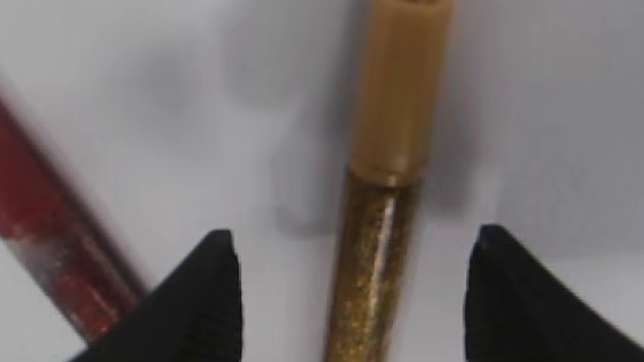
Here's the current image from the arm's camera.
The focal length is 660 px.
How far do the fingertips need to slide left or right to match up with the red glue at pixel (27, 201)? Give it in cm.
6.3 cm left
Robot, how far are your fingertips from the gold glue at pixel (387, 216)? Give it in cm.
1.0 cm
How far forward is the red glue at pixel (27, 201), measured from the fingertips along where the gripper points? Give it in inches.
0.6 in
